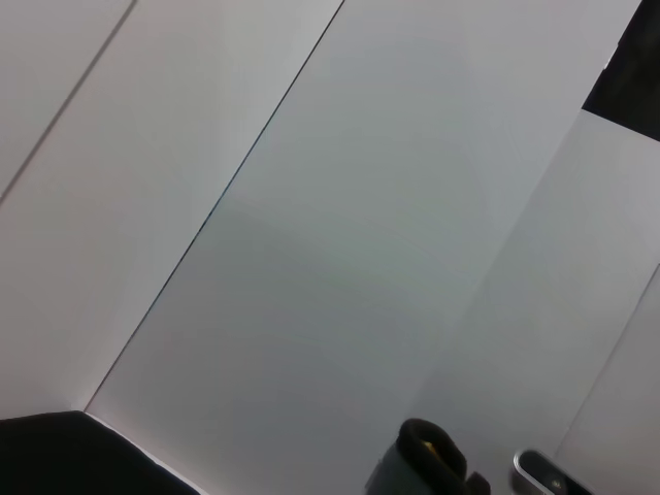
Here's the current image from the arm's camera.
Q: What distance is point (460, 73) from the camera at? Use centimeters.
A: 90.8
Q: Point (631, 154) or point (389, 397): which one is farther away from the camera?
A: point (631, 154)
Q: Is point (456, 418) or is point (281, 370) the farther one from the camera?
A: point (456, 418)
Q: I wonder if point (355, 153) is further away from the camera than point (603, 389).
A: Nope.
Q: How far is point (456, 418) from point (603, 389)? Use centimeters.
A: 33.1
Q: distance from point (631, 154) to point (281, 370)? Use centimeters.
A: 105.1
